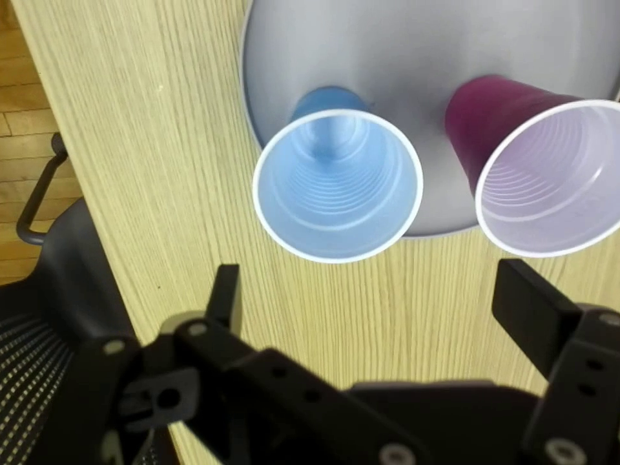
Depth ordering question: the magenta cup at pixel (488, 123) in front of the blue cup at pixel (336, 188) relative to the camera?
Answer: Yes.
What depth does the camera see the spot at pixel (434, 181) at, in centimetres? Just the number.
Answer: 38.5
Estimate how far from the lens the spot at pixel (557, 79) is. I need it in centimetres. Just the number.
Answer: 34.8
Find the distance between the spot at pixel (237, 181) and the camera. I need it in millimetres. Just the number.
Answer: 390
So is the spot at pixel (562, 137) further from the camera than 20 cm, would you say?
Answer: Yes.
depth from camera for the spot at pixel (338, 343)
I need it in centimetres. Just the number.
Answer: 47.8
